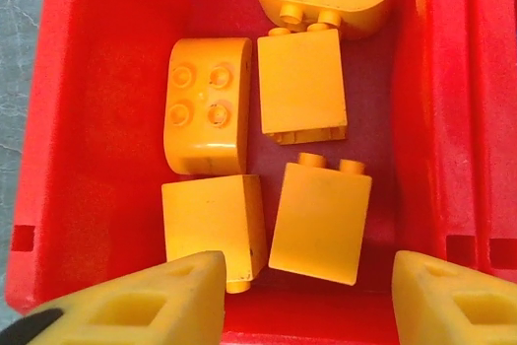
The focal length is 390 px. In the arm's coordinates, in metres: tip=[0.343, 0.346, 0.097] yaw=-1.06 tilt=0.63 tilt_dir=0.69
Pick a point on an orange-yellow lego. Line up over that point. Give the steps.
Orange-yellow lego: at (205, 132)
Spot straight below the gripper: (326, 245)
Offset right in the picture ≈ -0.049 m
Offset up in the picture ≈ 0.043 m
Picture right, in the arm's axes = (cos(yaw), sin(yaw)) = (cos(-1.06), sin(-1.06)) = (0.489, -0.872)
Picture up, in the arm's axes = (-sin(yaw), cos(yaw)) = (0.872, 0.489)
Move = offset right × picture right + offset up × picture up = -0.049 × (0.489, -0.872) + 0.043 × (0.872, 0.489) = (0.014, 0.064) m
New position = tip + move = (0.343, 0.346) + (0.014, 0.064) = (0.357, 0.410) m
Length of the move = √(0.014² + 0.064²) = 0.066 m
Lined up already (within 0.02 m)? 0.066 ≥ 0.02, so no
